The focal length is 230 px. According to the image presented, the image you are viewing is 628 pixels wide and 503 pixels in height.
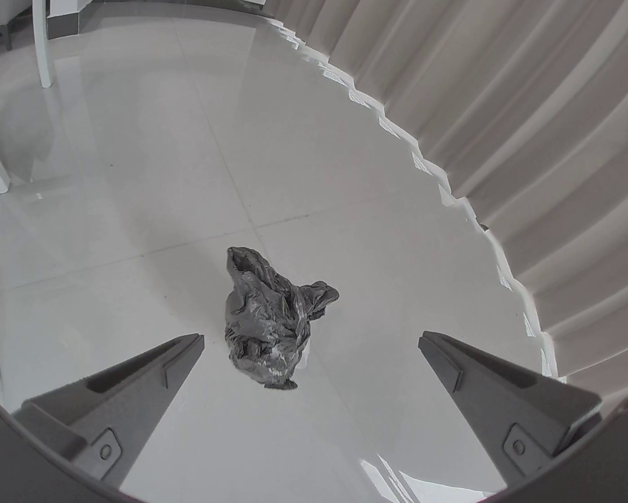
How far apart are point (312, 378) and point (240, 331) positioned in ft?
0.55

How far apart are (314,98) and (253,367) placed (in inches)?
32.95

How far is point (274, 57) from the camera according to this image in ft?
2.65

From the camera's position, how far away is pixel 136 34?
518 millimetres

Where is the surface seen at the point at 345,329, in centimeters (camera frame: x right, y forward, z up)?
(5.0, 35.9, -12.3)

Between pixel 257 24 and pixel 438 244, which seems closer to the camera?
pixel 438 244

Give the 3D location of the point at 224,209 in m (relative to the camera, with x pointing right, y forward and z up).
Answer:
(-0.150, 0.368, 0.068)

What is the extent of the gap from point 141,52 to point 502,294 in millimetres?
1425

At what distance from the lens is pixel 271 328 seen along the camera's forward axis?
0.591 feet

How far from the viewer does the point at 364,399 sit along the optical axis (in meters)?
0.32

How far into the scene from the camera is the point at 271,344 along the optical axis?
0.621 ft

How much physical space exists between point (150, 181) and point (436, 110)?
37.37 inches

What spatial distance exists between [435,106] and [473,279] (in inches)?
25.45

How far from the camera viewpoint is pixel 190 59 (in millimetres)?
558

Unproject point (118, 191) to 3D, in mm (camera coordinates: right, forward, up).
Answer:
(-317, 295, 88)

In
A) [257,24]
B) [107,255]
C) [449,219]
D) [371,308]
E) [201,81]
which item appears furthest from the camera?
[257,24]

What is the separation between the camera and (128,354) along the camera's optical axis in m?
0.22

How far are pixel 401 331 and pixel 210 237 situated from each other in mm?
361

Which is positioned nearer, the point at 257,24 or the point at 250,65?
the point at 250,65

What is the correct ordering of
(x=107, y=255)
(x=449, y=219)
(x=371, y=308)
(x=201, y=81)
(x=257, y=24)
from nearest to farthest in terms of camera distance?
(x=107, y=255) → (x=371, y=308) → (x=201, y=81) → (x=449, y=219) → (x=257, y=24)

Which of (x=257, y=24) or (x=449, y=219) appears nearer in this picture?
(x=449, y=219)

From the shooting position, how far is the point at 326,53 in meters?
0.99

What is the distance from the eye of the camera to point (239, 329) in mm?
186
